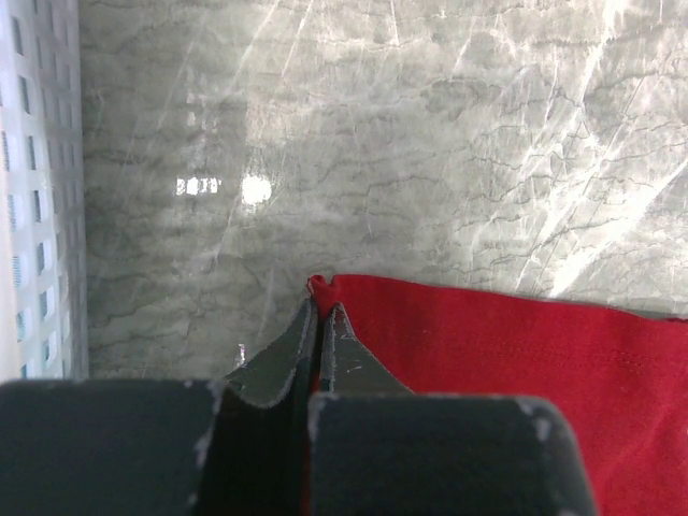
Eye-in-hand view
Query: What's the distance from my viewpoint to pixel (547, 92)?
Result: 0.152 m
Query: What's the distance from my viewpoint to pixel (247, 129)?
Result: 0.145 m
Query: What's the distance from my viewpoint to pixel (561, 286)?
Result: 0.168 m
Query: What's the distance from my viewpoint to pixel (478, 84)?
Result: 0.149 m
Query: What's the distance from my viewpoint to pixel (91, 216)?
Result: 0.145 m
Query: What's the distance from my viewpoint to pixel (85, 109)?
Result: 0.138 m
